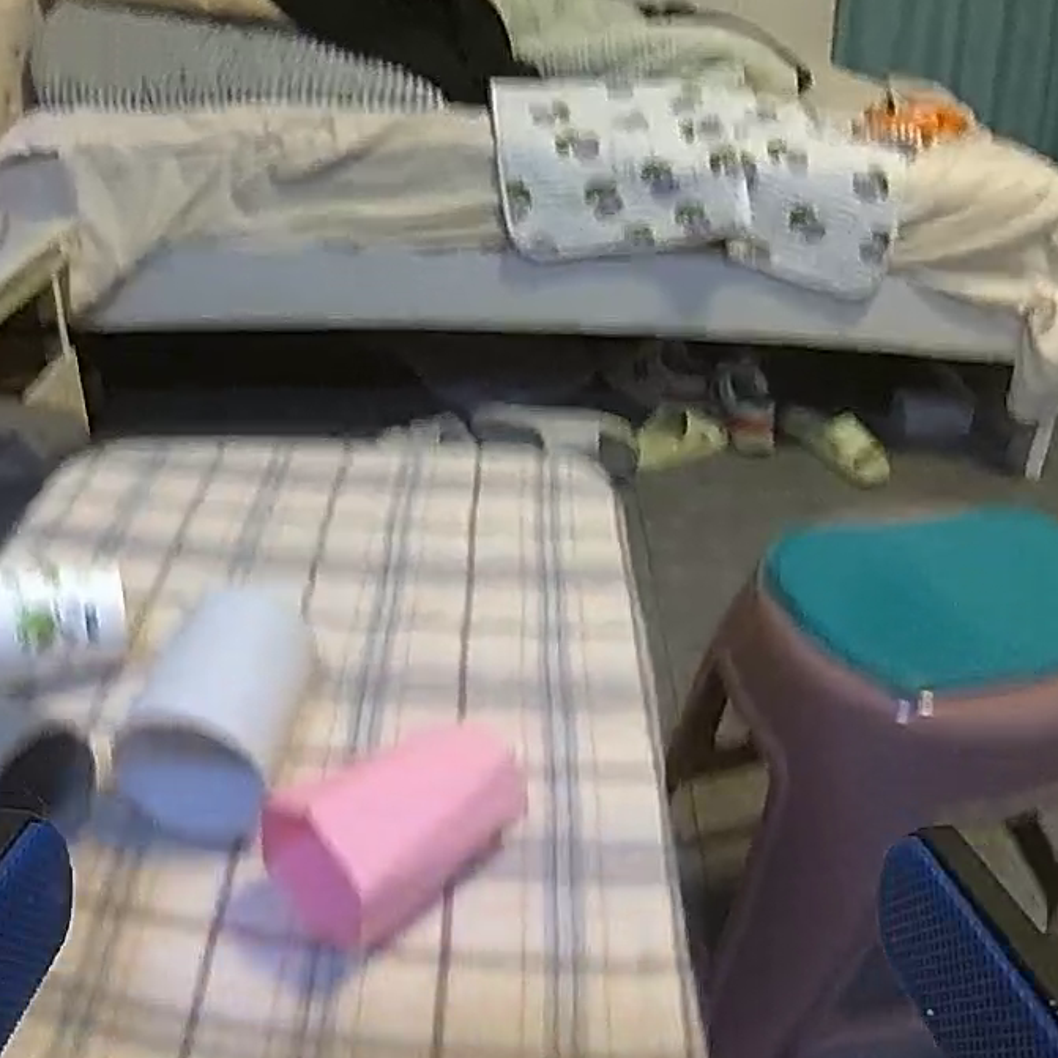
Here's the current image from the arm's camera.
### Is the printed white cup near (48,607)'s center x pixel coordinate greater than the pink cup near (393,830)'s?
No

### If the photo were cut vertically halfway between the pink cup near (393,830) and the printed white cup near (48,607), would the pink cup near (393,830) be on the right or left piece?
Right

